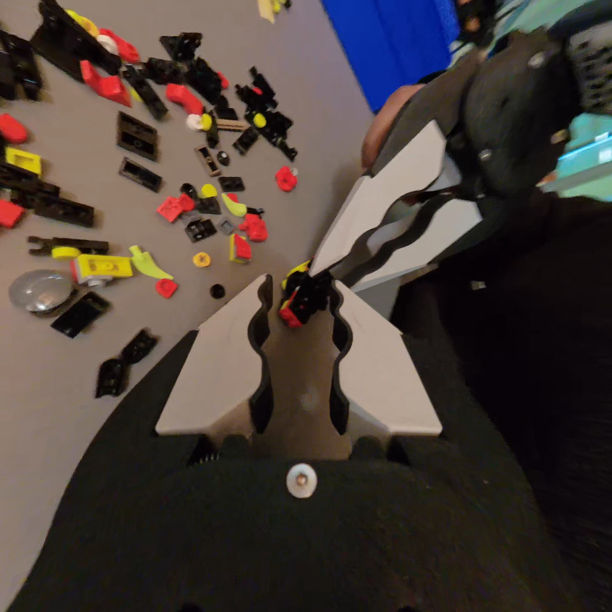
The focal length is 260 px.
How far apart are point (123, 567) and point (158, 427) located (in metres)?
0.027

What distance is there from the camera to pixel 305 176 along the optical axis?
21.9 centimetres

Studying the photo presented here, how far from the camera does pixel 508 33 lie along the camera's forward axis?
122 mm

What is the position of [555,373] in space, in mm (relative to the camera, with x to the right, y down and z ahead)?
(168, 46, 173)

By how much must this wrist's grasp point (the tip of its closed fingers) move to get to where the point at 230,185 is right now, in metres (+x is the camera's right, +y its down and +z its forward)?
(-0.046, -0.058, 0.002)

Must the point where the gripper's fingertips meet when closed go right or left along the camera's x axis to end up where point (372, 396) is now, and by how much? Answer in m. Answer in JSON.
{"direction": "right", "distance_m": 0.018}

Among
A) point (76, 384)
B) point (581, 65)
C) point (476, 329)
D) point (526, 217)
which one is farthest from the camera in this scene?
point (526, 217)

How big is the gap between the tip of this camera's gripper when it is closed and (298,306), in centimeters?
1.9

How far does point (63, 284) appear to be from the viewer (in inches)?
3.57

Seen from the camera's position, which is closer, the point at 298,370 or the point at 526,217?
the point at 298,370

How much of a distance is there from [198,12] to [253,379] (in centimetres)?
23.3

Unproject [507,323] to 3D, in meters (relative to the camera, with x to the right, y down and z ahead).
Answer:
(0.173, 0.015, 0.221)

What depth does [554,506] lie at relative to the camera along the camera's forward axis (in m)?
0.136

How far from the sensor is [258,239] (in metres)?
0.162

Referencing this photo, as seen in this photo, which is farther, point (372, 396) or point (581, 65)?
point (581, 65)

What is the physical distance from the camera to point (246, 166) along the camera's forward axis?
172mm

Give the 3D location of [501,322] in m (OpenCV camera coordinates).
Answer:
(0.172, 0.014, 0.225)

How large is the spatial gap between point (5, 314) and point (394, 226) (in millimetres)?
206

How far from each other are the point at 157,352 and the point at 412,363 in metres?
0.106

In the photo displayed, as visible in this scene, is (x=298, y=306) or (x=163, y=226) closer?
(x=163, y=226)

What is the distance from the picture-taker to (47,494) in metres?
0.085

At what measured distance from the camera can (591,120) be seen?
3.523 meters

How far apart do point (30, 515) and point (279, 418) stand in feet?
0.340

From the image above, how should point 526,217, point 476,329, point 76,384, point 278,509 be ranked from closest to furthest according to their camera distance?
point 278,509 → point 76,384 → point 476,329 → point 526,217

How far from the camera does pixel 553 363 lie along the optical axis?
0.582 ft

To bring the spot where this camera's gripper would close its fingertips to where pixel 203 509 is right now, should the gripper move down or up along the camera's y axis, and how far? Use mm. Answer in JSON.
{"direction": "down", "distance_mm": 51}

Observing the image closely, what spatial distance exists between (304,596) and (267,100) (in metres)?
0.249
